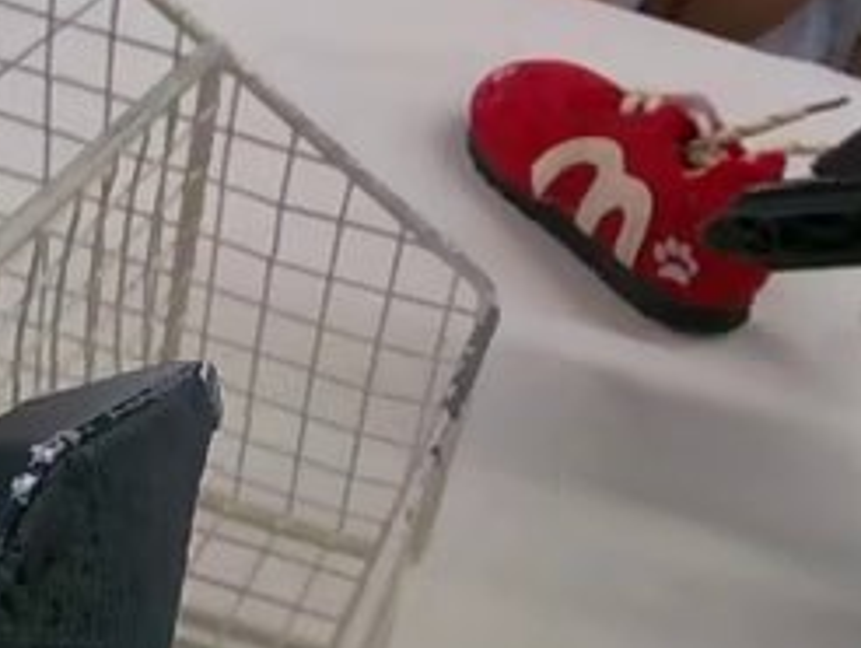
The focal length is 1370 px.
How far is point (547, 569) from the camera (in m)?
0.382
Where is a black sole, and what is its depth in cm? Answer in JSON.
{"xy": [687, 320], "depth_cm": 49.5}
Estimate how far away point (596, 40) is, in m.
0.715
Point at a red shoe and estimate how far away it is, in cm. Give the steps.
Position in the image: (624, 173)
Edges: (578, 252), (683, 98)
Apparent size = sqrt((683 - 578)**2 + (252 - 98)**2) = 186 px
Physical size ~ 6.9 cm
Depth = focal length * physical size / apparent size = 1370 * 6.9 / 186 = 50.8 cm
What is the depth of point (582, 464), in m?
0.422
